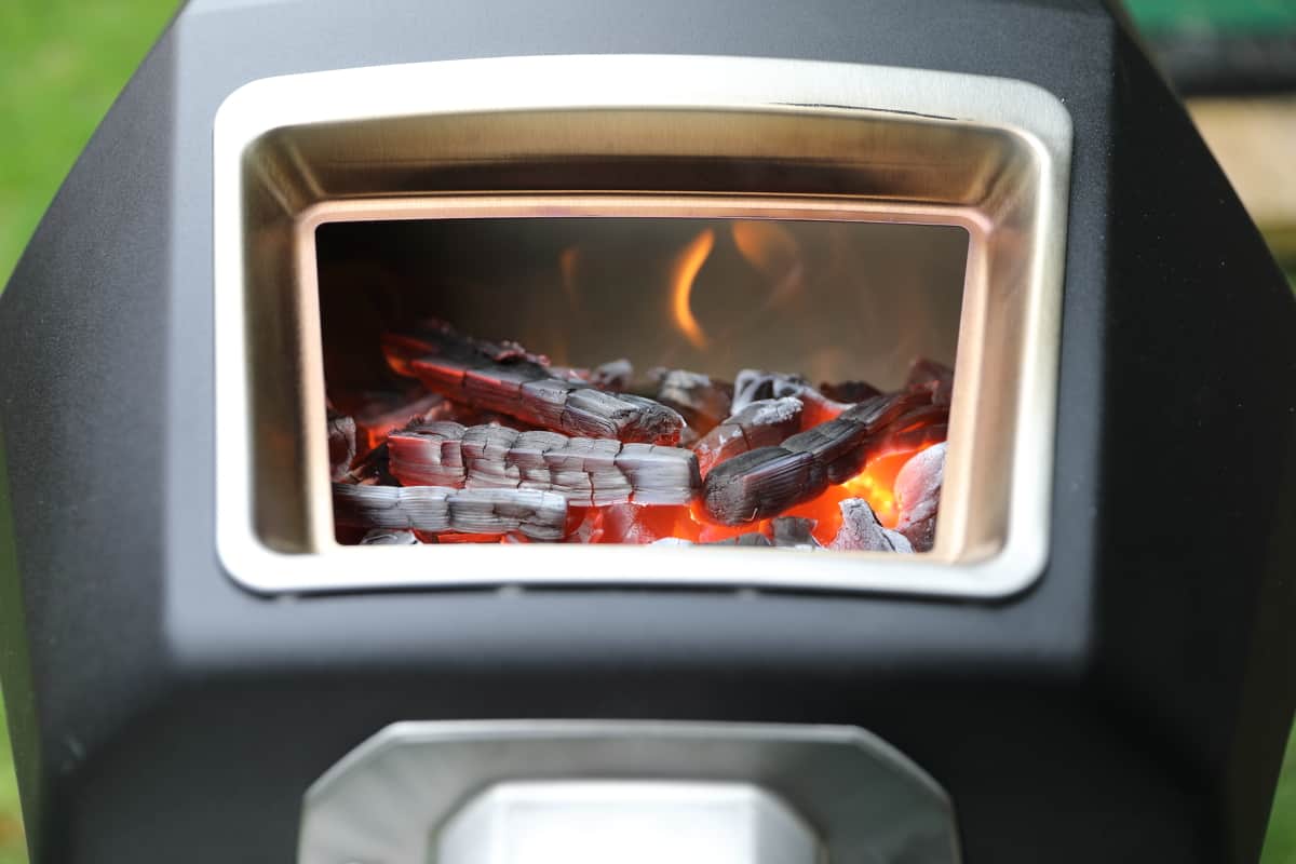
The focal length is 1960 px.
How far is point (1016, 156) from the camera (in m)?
0.445
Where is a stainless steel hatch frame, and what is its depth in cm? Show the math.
Pixel: (642, 121)
Edge pixels: (220, 283), (1056, 270)
Size in the image = √((1056 − 220)² + (283 − 270)²) = 836 px
Real size ≈ 18.9 cm
Distance from the camera = focal length × real size ÷ size in the image = 1960 × 18.9 ÷ 836 = 44.3 cm
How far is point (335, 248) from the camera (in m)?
0.534
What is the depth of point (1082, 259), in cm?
43.7
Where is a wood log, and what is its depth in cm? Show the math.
Pixel: (543, 463)
Edge pixels: (388, 448), (699, 480)
Size in the image = √((699 − 388)² + (480 − 448)²) = 313 px
Real size ≈ 7.6 cm
Distance from the camera = focal length × real size ÷ size in the image = 1960 × 7.6 ÷ 313 = 47.6 cm
